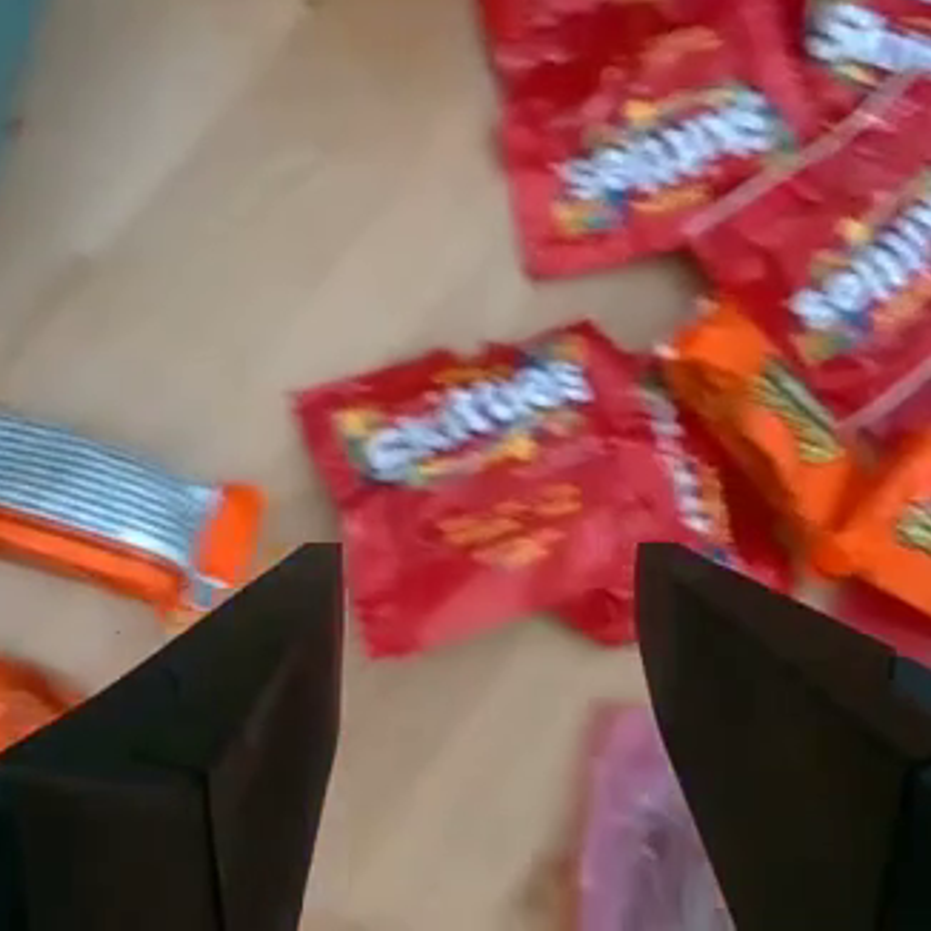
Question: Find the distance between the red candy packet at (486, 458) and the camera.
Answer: Roughly 22.0 centimeters from the viewpoint.

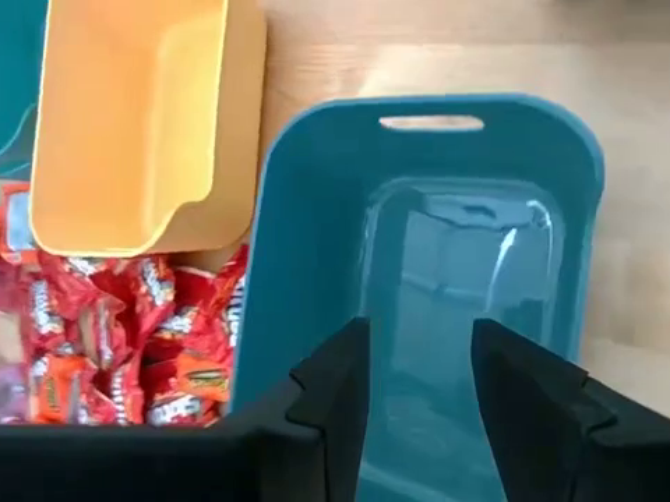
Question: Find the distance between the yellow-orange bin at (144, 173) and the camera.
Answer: Roughly 36.3 centimeters from the viewpoint.

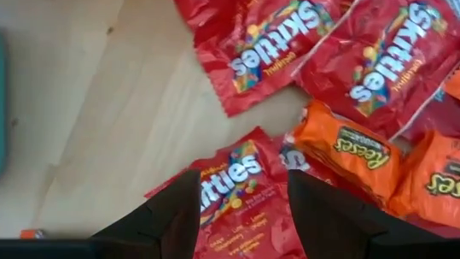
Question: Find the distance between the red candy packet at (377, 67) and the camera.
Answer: Roughly 14.5 centimeters from the viewpoint.

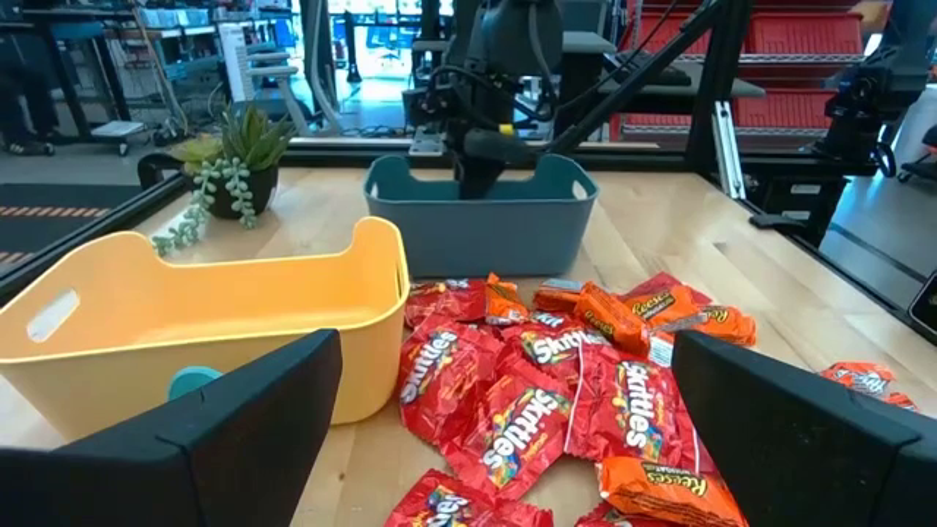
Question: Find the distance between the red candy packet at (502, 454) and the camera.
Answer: Roughly 25.1 centimeters from the viewpoint.

